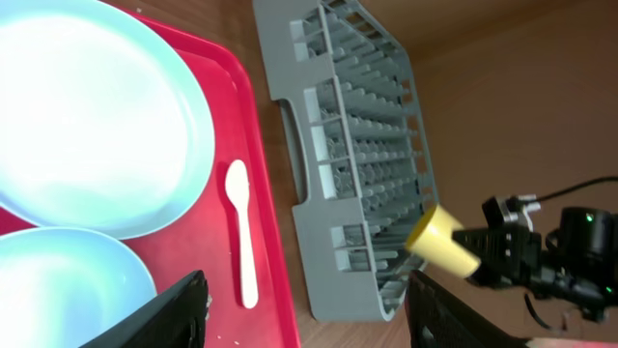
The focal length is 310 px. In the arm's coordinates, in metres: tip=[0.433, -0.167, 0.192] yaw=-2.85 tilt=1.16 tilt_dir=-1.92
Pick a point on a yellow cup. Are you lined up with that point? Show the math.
Yellow cup: at (430, 242)
Spot straight below the gripper: (63, 287)
Gap right in the image ~ 0.344 m
Gap up in the image ~ 0.064 m
Image right, in the arm's axes = (cos(yaw), sin(yaw)) = (cos(-2.85), sin(-2.85)) = (-0.958, -0.287)
Image up, in the arm's axes = (-sin(yaw), cos(yaw)) = (0.287, -0.958)
Move = gap right * image right + gap up * image up = 0.344 * (-0.958, -0.287) + 0.064 * (0.287, -0.958) = (-0.311, -0.160) m
Target = tip + move = (0.433, -0.167) + (-0.311, -0.160) = (0.122, -0.327) m
Length of the move = sqrt((-0.311)**2 + (-0.160)**2) = 0.350 m
Lined up (within 0.02 m)? 0.350 >= 0.02, so no
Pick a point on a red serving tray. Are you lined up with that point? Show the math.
Red serving tray: at (191, 246)
Spot straight below the gripper: (63, 287)
Gap right in the image ~ 0.095 m
Gap up in the image ~ 0.039 m
Image right, in the arm's axes = (cos(yaw), sin(yaw)) = (cos(-2.85), sin(-2.85)) = (-0.958, -0.287)
Image up, in the arm's axes = (-sin(yaw), cos(yaw)) = (0.287, -0.958)
Move = gap right * image right + gap up * image up = 0.095 * (-0.958, -0.287) + 0.039 * (0.287, -0.958) = (-0.080, -0.065) m
Target = tip + move = (0.433, -0.167) + (-0.080, -0.065) = (0.353, -0.232) m
Length of the move = sqrt((-0.080)**2 + (-0.065)**2) = 0.103 m
Lined up (within 0.02 m)? 0.103 >= 0.02, so no
